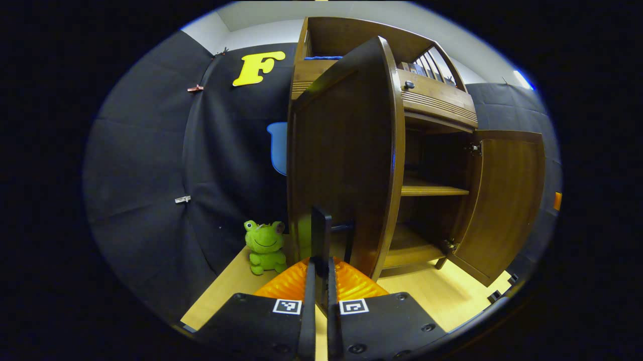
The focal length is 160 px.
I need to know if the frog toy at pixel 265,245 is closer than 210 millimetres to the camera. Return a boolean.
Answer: false
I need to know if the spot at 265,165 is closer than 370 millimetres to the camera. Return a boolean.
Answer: false
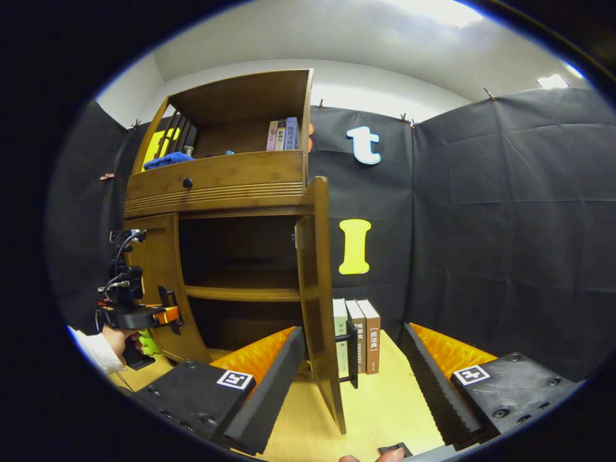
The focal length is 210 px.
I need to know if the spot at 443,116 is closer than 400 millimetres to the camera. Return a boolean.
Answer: false
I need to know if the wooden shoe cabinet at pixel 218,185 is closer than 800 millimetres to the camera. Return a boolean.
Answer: true
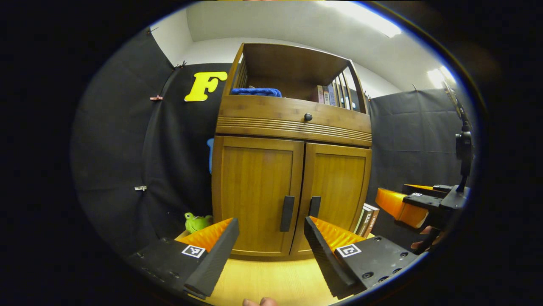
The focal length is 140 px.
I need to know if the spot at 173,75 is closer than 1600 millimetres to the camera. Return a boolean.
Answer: true
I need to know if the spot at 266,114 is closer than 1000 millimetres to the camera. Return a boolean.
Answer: true
